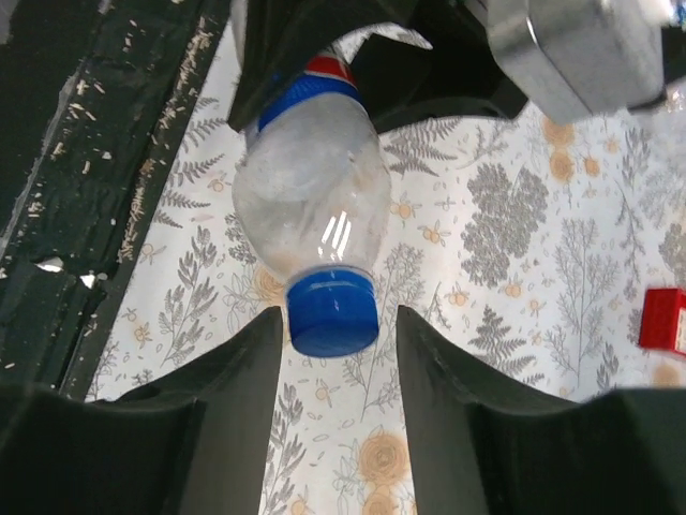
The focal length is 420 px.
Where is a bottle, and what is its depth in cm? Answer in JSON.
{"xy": [311, 193], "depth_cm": 14.7}
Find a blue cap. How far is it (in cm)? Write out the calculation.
Position in the image: (332, 305)
Edges: (288, 318), (375, 307)
Apparent span = sqrt((375 - 288)^2 + (318 - 307)^2) = 88 px
True span ≈ 2.8 cm
Distance = focal length * true span / apparent span = 420 * 2.8 / 88 = 13.4 cm
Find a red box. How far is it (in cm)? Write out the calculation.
Position in the image: (662, 326)
Edges: (662, 289), (662, 350)
Apparent span = 350 - 289 = 61 px
True span ≈ 6.1 cm
Distance = focal length * true span / apparent span = 420 * 6.1 / 61 = 42.0 cm
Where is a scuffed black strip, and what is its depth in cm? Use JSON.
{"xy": [110, 147], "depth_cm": 32.8}
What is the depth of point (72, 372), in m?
0.304
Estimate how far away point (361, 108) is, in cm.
17.4
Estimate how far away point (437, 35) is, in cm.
16.4
